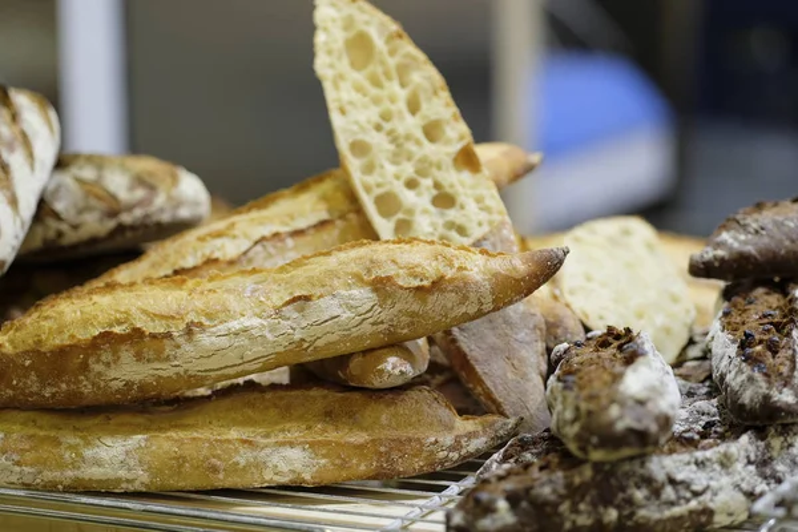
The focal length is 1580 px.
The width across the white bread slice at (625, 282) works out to 8.0 cm.
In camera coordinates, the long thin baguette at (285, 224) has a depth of 112.4 cm.
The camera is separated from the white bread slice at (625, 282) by 115.1 cm.
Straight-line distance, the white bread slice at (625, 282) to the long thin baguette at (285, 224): 25.1 cm.
